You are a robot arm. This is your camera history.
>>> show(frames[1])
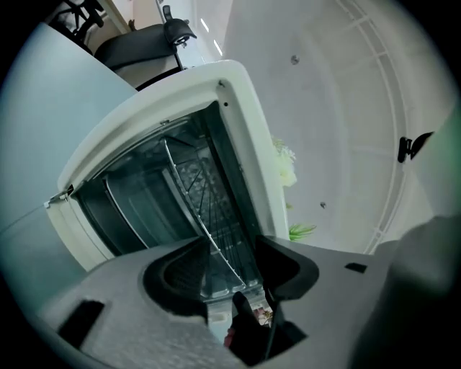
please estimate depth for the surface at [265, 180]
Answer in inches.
3.1
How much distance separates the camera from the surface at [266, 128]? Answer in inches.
2.8
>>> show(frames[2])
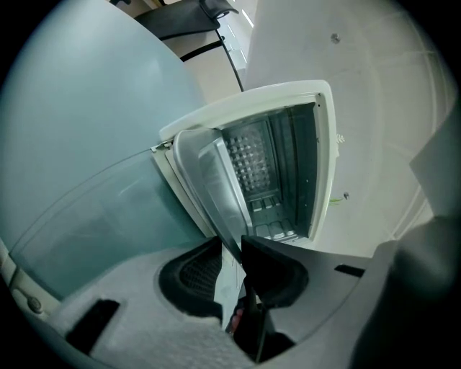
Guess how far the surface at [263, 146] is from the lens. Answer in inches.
14.5
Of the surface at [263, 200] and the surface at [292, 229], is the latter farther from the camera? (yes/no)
No
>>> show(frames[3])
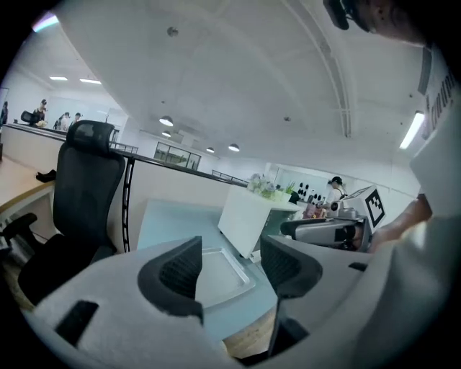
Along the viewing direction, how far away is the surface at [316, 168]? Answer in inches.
116.0
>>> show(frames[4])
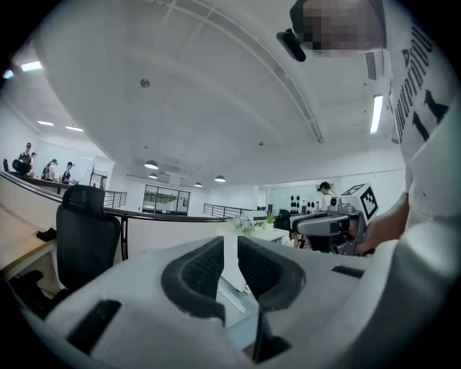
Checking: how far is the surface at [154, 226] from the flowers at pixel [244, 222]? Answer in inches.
26.0
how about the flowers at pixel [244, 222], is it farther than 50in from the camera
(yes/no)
No
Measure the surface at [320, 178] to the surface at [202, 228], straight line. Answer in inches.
145.8
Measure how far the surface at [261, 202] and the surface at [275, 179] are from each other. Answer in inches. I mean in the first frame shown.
0.9
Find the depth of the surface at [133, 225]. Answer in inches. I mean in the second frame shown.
3.5
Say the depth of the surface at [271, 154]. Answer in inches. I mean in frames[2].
14.8
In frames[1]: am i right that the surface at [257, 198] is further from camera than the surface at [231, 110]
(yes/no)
Yes
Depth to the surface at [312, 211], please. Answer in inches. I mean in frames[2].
7.8
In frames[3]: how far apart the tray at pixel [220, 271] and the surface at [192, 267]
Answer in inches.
13.4
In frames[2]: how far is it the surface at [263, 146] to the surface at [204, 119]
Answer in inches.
11.5
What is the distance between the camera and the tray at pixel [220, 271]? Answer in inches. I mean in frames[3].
12.1
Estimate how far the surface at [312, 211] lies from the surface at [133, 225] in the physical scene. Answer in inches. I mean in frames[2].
12.0
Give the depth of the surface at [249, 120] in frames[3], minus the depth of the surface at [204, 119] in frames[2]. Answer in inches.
149.2
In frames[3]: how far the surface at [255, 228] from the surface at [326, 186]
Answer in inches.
219.4
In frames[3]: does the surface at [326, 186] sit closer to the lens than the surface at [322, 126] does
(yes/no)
No
